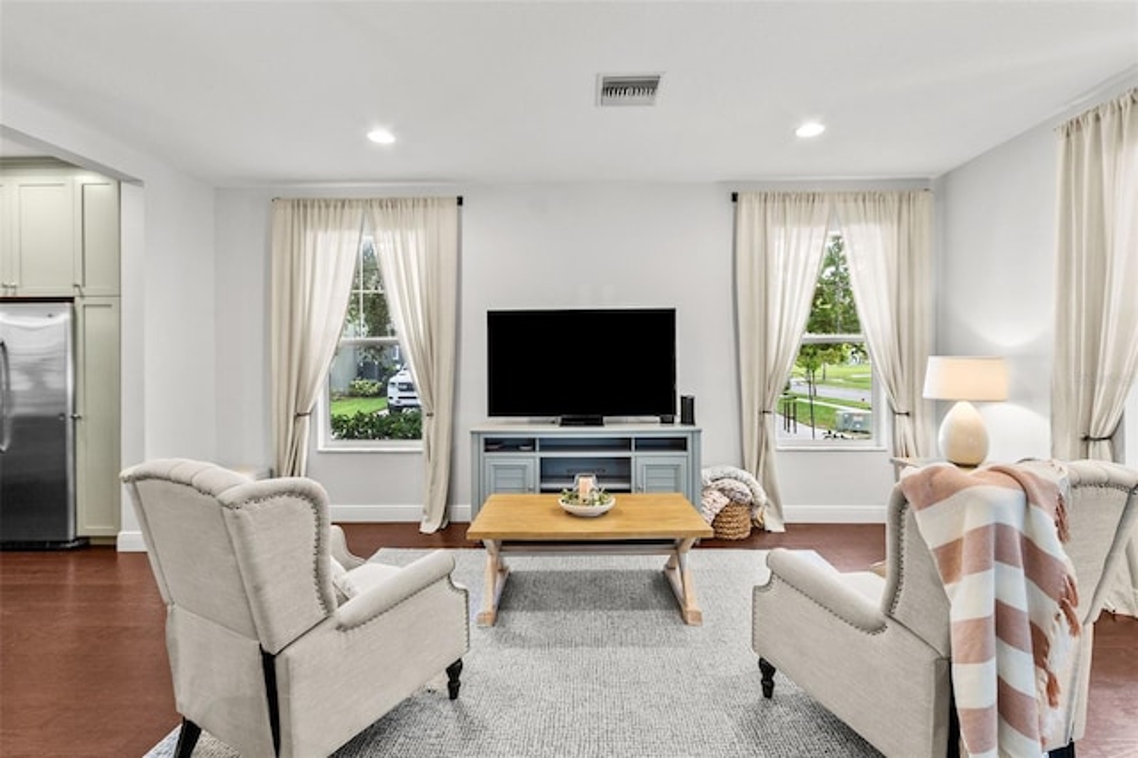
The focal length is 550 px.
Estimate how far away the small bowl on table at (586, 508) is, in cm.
279.1
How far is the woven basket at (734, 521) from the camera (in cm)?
393.2
